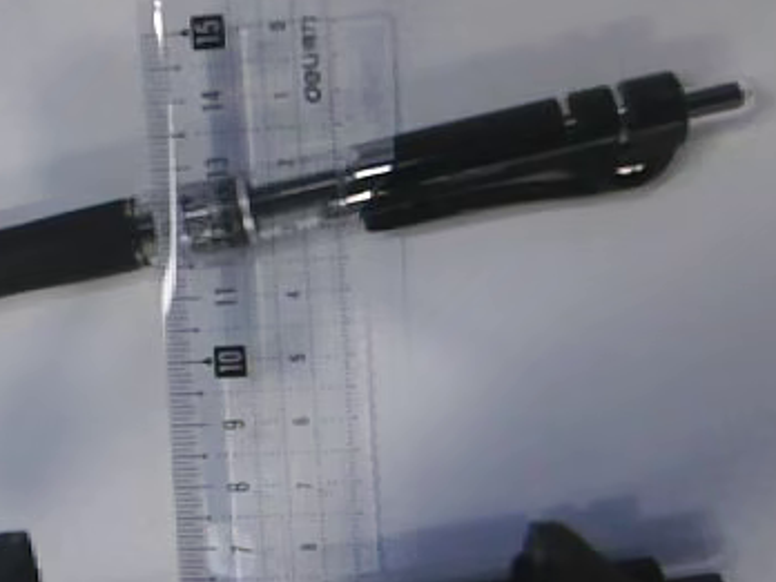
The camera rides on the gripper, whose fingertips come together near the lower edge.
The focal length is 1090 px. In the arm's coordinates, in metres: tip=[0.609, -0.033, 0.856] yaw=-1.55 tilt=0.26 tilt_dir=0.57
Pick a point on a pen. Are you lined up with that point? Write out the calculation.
Pen: pixel (603, 139)
Spot straight below the gripper: (311, 411)
Error right in the picture ≈ 0.043 m
Error up in the picture ≈ 0.044 m
Picture right, in the arm's axes = (cos(yaw), sin(yaw)) = (cos(-1.55), sin(-1.55)) = (0.021, -1.000)
Picture up, in the arm's axes = (-sin(yaw), cos(yaw)) = (1.000, 0.021)
Move = error right × picture right + error up × picture up = 0.043 × (0.021, -1.000) + 0.044 × (1.000, 0.021) = (0.045, -0.042) m
New position = tip + move = (0.609, -0.033) + (0.045, -0.042) = (0.654, -0.075) m
Length of the move = √(0.045² + (-0.042)²) = 0.062 m
Lined up (within 0.02 m)? 0.062 ≥ 0.02, so no
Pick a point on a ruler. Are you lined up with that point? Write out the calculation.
Ruler: pixel (266, 88)
Spot straight below the gripper: (311, 411)
Error right in the picture ≈ -0.009 m
Error up in the picture ≈ 0.052 m
Picture right, in the arm's axes = (cos(yaw), sin(yaw)) = (cos(-1.55), sin(-1.55)) = (0.021, -1.000)
Picture up, in the arm's axes = (-sin(yaw), cos(yaw)) = (1.000, 0.021)
Move = error right × picture right + error up × picture up = -0.009 × (0.021, -1.000) + 0.052 × (1.000, 0.021) = (0.052, 0.010) m
New position = tip + move = (0.609, -0.033) + (0.052, 0.010) = (0.661, -0.023) m
Length of the move = √(0.052² + 0.010²) = 0.053 m
Lined up (within 0.02 m)? 0.053 ≥ 0.02, so no
